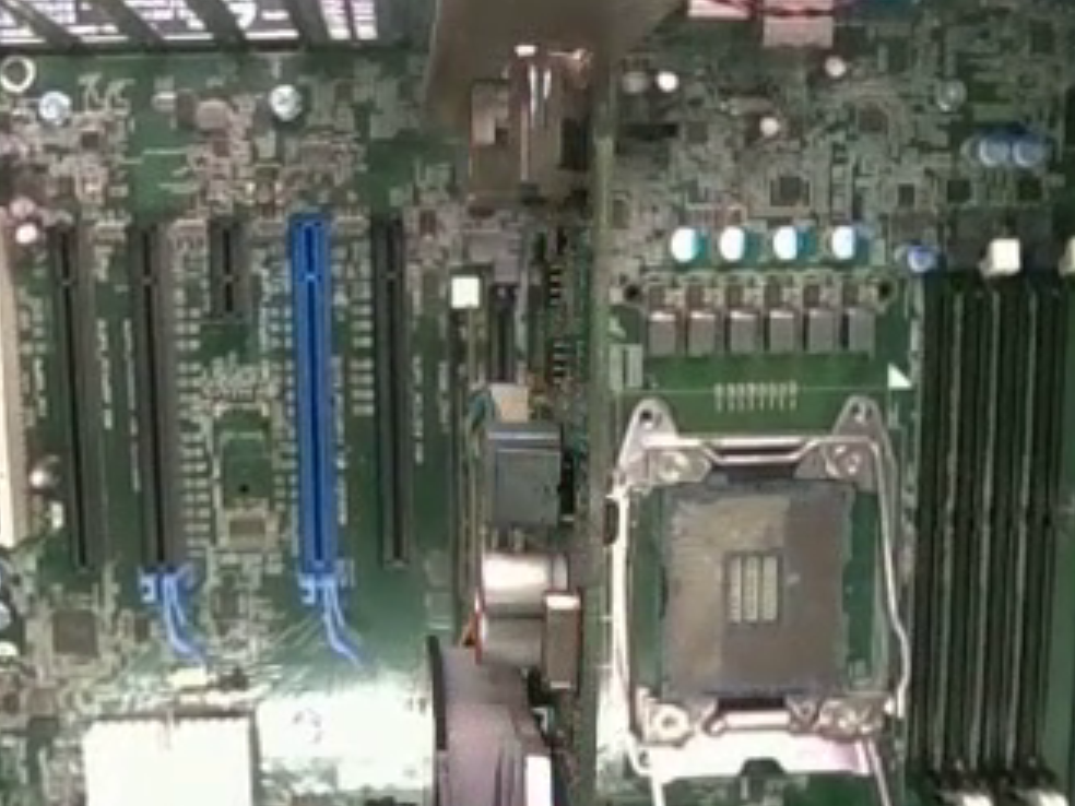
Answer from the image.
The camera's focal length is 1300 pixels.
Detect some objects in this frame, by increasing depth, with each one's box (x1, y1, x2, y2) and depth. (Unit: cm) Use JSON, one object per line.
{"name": "black memory slot", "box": [128, 223, 184, 570], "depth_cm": 32.3}
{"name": "black memory slot", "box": [370, 216, 413, 567], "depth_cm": 32.5}
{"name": "black memory slot", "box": [49, 226, 105, 570], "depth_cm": 32.7}
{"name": "blue expansion slot", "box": [288, 213, 361, 662], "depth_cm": 32.7}
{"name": "black memory slot", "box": [957, 282, 1003, 786], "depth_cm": 33.8}
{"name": "black expansion slot", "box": [908, 275, 1068, 799], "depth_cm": 33.8}
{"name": "black memory slot", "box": [987, 282, 1039, 786], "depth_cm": 34.2}
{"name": "black memory slot", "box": [908, 278, 954, 786], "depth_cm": 34.2}
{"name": "black memory slot", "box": [1023, 282, 1068, 783], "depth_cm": 34.5}
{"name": "metal CPU socket", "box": [659, 478, 855, 701], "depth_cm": 34.6}
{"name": "black memory slot", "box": [937, 282, 970, 783], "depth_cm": 34.8}

